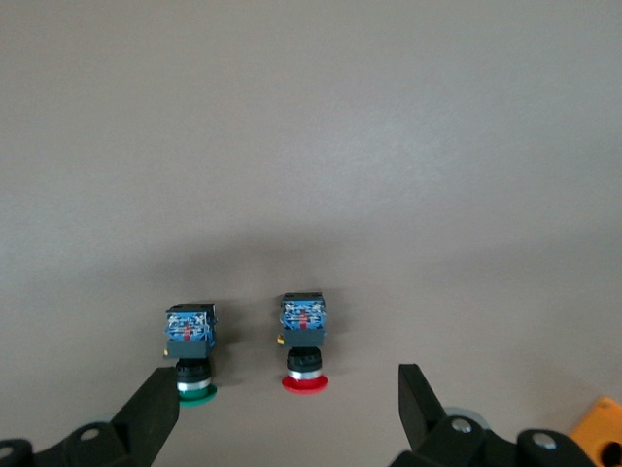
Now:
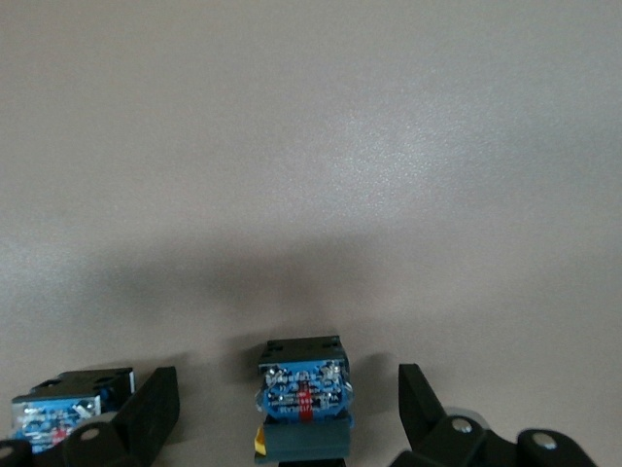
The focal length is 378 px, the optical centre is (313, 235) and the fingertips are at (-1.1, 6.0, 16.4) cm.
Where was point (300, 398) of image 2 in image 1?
[301, 317]
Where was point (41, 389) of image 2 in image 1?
[175, 308]
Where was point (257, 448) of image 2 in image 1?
[279, 341]
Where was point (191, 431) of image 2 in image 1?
[243, 337]
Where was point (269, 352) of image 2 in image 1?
[286, 297]
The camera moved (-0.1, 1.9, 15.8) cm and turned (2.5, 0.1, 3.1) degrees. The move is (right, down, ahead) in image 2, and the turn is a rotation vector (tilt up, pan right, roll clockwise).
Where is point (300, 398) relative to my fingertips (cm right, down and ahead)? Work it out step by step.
Match in image 1: (301, 317)
Lens distortion: small
Corrected for the turn = (301, 317) rotated by (-2.5, -0.1, -3.1) degrees = (305, 335)
Disparity in y = 335 - 398 = -63 px
Pixels from centre = 335 - 235 = 100 px
Depth = (focal length · move down - pixels from centre · move ahead) / disparity = (378 · 1.9 - 100 · 15.8) / (-63) = (718.2 - 1580) / (-63) = -861.8 / (-63) = 13.7 cm
Right of the camera = (x - centre x) · depth / focal length = (300 - 313) · 13.7 / 378 = -0.5 cm
Down from the camera = (y - centre y) · depth / focal length = (398 - 235) · 13.7 / 378 = 5.9 cm
From the fingertips = (right, down, depth) - fingertips = (-0.5, 5.9, 13.7) - (-1.1, 6.0, 16.4) = (0.6, -0.1, -2.7) cm
Between the fingers? maybe
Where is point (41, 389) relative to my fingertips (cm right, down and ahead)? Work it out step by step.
Match in image 1: (175, 308)
Lens distortion: small
Corrected for the turn = (175, 308) rotated by (-2.5, -0.1, -3.1) degrees = (178, 333)
Disparity in x = 178 - 41 = 137 px
Pixels from centre = 178 - 313 = -135 px
Depth = (focal length · move right - pixels from centre · move ahead) / disparity = (378 · (-0.1) - (-135) · 15.8) / 137 = (-37.8 - (-2133)) / 137 = 2095.2 / 137 = 15.3 cm
Right of the camera ≈ -11.2 cm
Down from the camera ≈ 6.3 cm
From the fingertips = (right, down, depth) - fingertips = (-11.2, 6.3, 15.3) - (-1.1, 6.0, 16.4) = (-10.1, 0.3, -1.1) cm
Between the fingers? no
